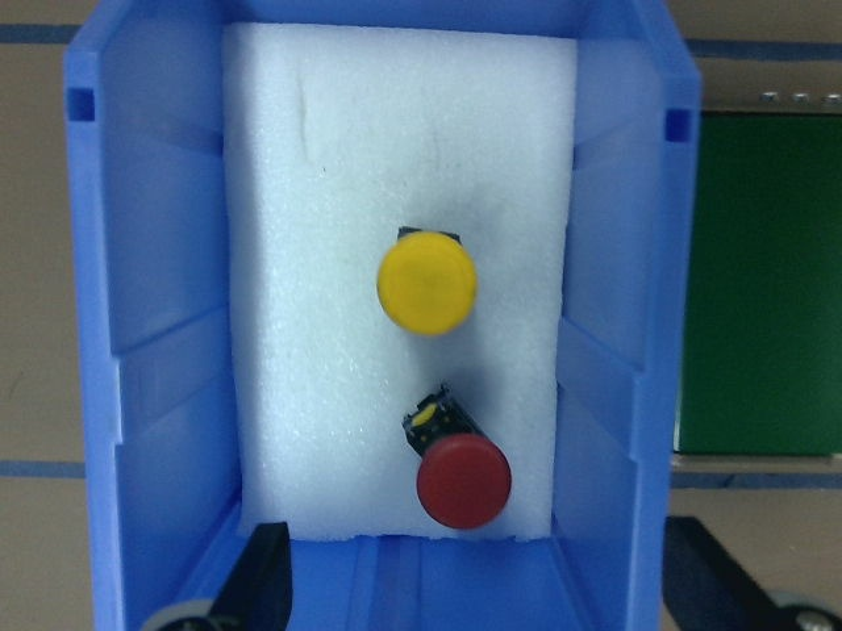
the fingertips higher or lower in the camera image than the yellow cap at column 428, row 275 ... lower
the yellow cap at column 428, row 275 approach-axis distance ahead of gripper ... 0.076 metres
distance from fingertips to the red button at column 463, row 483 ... 0.080 metres
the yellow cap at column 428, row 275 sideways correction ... left 0.012 metres
